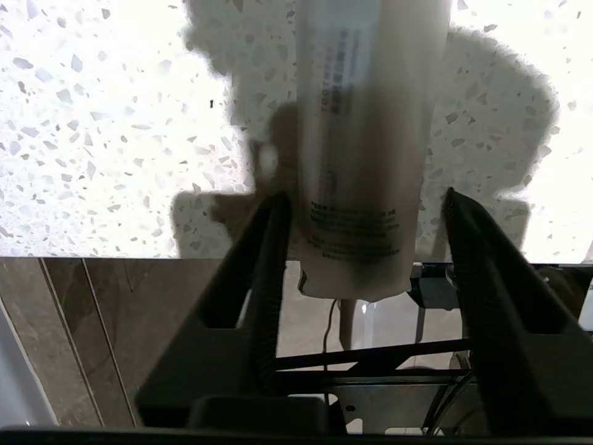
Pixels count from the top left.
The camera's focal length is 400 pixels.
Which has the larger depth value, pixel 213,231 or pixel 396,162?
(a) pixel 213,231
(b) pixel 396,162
a
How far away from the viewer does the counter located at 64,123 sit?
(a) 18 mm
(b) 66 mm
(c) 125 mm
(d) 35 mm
c
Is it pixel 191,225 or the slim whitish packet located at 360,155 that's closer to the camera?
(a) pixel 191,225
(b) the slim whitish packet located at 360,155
b
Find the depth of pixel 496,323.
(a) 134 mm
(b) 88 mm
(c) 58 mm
b
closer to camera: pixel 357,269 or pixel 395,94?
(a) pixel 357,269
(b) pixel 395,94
b
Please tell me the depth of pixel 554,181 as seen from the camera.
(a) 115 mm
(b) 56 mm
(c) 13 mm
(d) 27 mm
a
